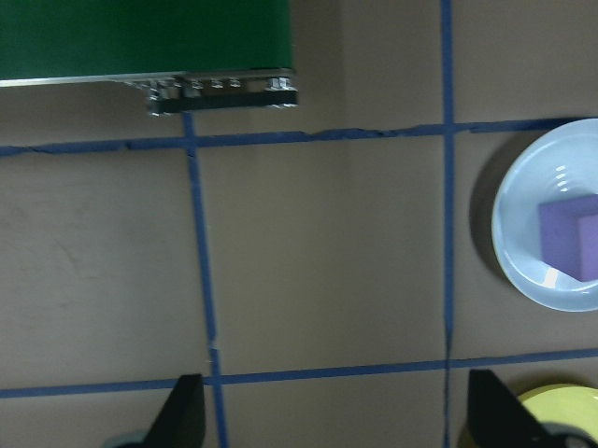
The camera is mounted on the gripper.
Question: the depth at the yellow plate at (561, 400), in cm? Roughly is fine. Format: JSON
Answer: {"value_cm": 46}

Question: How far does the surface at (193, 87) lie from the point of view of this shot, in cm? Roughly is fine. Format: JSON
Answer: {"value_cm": 34}

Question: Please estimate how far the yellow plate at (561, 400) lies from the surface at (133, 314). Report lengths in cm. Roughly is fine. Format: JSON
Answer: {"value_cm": 46}

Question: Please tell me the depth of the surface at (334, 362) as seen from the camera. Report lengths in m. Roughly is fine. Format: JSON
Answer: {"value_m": 0.45}

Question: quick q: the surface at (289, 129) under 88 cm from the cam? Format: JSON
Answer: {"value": true}

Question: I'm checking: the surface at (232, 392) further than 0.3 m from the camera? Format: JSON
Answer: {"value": true}

